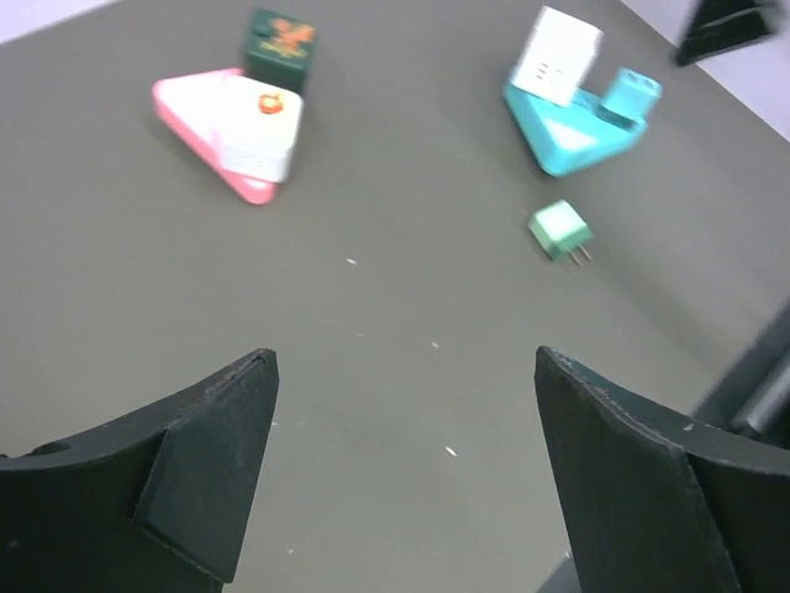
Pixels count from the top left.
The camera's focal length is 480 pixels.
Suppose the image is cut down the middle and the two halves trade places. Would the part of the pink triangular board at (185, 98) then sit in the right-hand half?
Yes.
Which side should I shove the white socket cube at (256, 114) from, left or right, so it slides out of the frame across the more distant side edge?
Left.
